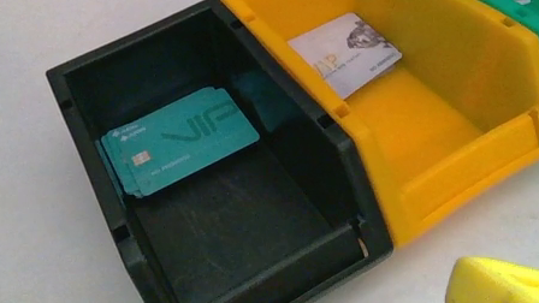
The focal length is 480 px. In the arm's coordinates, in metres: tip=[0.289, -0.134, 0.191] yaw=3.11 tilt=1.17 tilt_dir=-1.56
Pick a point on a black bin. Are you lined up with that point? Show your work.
Black bin: pixel (131, 41)
Spot straight below the gripper: below the picture
Offset right in the picture ≈ -0.057 m
Offset up in the picture ≈ 0.190 m
Picture right, in the arm's axes = (cos(yaw), sin(yaw)) = (cos(3.11), sin(3.11)) = (-1.000, 0.032)
Picture up, in the arm's axes = (-sin(yaw), cos(yaw)) = (-0.032, -1.000)
Move = offset right * picture right + offset up * picture up = -0.057 * (-1.000, 0.032) + 0.190 * (-0.032, -1.000) = (0.051, -0.192) m
Target = tip + move = (0.289, -0.134) + (0.051, -0.192) = (0.340, -0.326) m
Distance to move = sqrt(0.051^2 + (-0.192)^2) = 0.199 m
Lined up (within 0.02 m)? 0.199 >= 0.02, so no
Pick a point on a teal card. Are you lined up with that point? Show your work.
Teal card: pixel (177, 142)
Spot straight below the gripper: below the picture
Offset right in the picture ≈ -0.038 m
Offset up in the picture ≈ 0.159 m
Picture right, in the arm's axes = (cos(yaw), sin(yaw)) = (cos(3.11), sin(3.11)) = (-1.000, 0.032)
Picture up, in the arm's axes = (-sin(yaw), cos(yaw)) = (-0.032, -1.000)
Move = offset right * picture right + offset up * picture up = -0.038 * (-1.000, 0.032) + 0.159 * (-0.032, -1.000) = (0.033, -0.160) m
Target = tip + move = (0.289, -0.134) + (0.033, -0.160) = (0.322, -0.294) m
Distance to move = sqrt(0.033^2 + (-0.160)^2) = 0.163 m
Lined up (within 0.02 m)? 0.163 >= 0.02, so no
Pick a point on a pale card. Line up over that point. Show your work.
Pale card: pixel (343, 54)
Spot straight below the gripper: below the picture
Offset right in the picture ≈ 0.084 m
Offset up in the picture ≈ 0.222 m
Picture right, in the arm's axes = (cos(yaw), sin(yaw)) = (cos(3.11), sin(3.11)) = (-1.000, 0.032)
Picture up, in the arm's axes = (-sin(yaw), cos(yaw)) = (-0.032, -1.000)
Move = offset right * picture right + offset up * picture up = 0.084 * (-1.000, 0.032) + 0.222 * (-0.032, -1.000) = (-0.091, -0.219) m
Target = tip + move = (0.289, -0.134) + (-0.091, -0.219) = (0.198, -0.353) m
Distance to move = sqrt((-0.091)^2 + (-0.219)^2) = 0.237 m
Lined up to begin with (within 0.02 m)? 0.237 >= 0.02, so no
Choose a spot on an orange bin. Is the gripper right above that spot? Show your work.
Orange bin: pixel (466, 170)
Spot straight below the gripper: below the picture
Offset right in the picture ≈ 0.122 m
Offset up in the picture ≈ 0.103 m
Picture right, in the arm's axes = (cos(yaw), sin(yaw)) = (cos(3.11), sin(3.11)) = (-1.000, 0.032)
Picture up, in the arm's axes = (-sin(yaw), cos(yaw)) = (-0.032, -1.000)
Move = offset right * picture right + offset up * picture up = 0.122 * (-1.000, 0.032) + 0.103 * (-0.032, -1.000) = (-0.125, -0.099) m
Target = tip + move = (0.289, -0.134) + (-0.125, -0.099) = (0.164, -0.233) m
Distance to move = sqrt((-0.125)^2 + (-0.099)^2) = 0.159 m
Lined up (within 0.02 m)? 0.159 >= 0.02, so no
